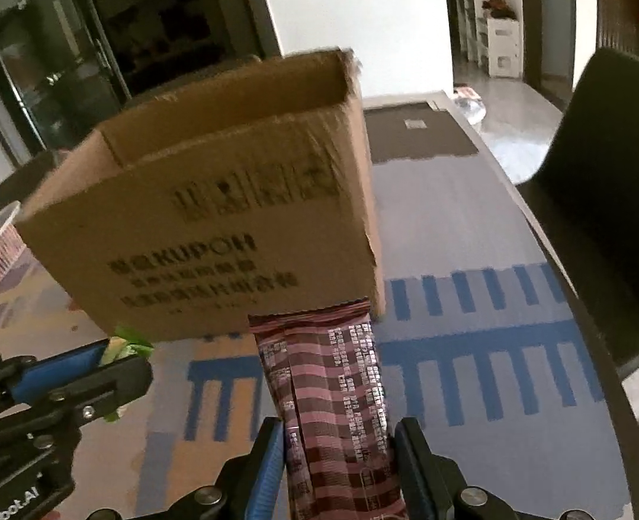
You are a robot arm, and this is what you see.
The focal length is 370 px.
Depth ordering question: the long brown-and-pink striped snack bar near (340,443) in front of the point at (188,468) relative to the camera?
yes
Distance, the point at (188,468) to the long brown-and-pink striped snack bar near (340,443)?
14.4cm
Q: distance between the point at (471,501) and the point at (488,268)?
22.0cm
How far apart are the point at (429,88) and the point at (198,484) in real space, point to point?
140.4cm
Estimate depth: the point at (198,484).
18.3cm
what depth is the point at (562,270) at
23.6cm
